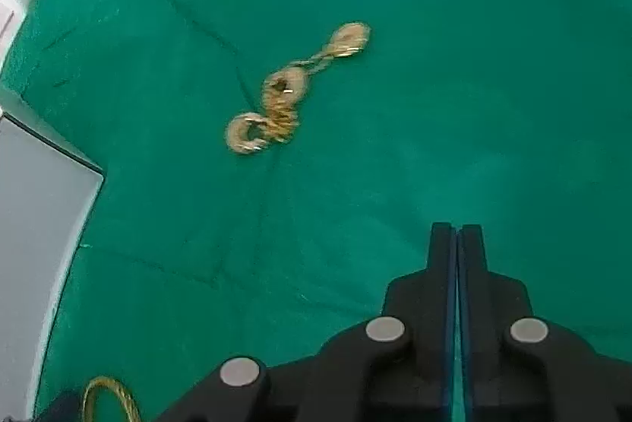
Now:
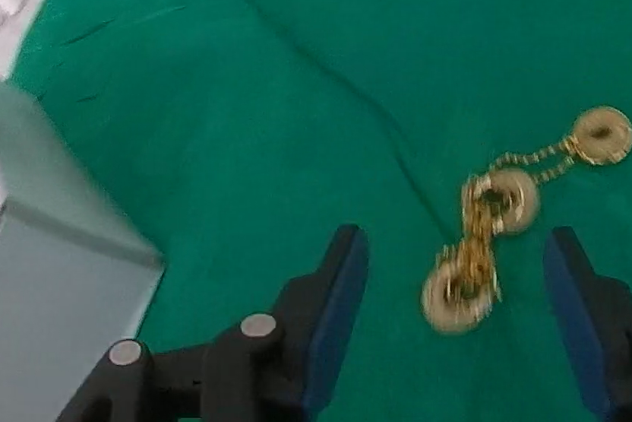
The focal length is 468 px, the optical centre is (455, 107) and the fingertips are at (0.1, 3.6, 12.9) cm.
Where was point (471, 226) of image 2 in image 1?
[268, 103]
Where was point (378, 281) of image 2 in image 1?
[216, 143]
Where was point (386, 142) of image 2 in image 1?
[233, 67]
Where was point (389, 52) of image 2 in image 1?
[243, 14]
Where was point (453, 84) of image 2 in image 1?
[274, 26]
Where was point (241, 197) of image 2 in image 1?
[152, 119]
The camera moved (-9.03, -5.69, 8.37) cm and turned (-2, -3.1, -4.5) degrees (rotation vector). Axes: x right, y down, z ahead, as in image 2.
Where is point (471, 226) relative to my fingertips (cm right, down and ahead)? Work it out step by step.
In image 1: (268, 103)
Lens distortion: too large to triangulate
Depth ≈ 15.2 cm
Right of the camera = (x - centre x) × depth / focal length = (471 - 455) × 15.2 / 468 = 0.5 cm
Down from the camera = (y - centre y) × depth / focal length = (226 - 107) × 15.2 / 468 = 3.9 cm
Offset = (right, down, depth) - fingertips = (0.5, 3.9, 15.2) - (0.1, 3.6, 12.9) = (0.4, 0.3, 2.3) cm
Is that point where the fingertips would close? no
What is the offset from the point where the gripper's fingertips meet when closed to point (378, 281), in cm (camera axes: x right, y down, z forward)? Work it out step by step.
In image 1: (216, 143)
Lens distortion: large, but it mostly cancels out here
With the camera's turn undone = (216, 143) rotated by (2, 3.1, 4.5) degrees = (246, 109)
Parallax in y = 109 - 281 = -172 px
Pixels from centre = 109 - 107 = 2 px
Depth = (focal length × move down - pixels from centre × move ahead) / parallax = (468 × (-5.69) - 2 × 8.37) / (-172) = (-2662.92 - 16.74) / (-172) = -2679.66 / (-172) = 15.6 cm
Right of the camera ≈ -2.7 cm
Down from the camera ≈ 6.1 cm
Offset = (right, down, depth) - fingertips = (-2.7, 6.1, 15.6) - (0.1, 3.6, 12.9) = (-2.8, 2.5, 2.7) cm
Is that point where the fingertips would close? no
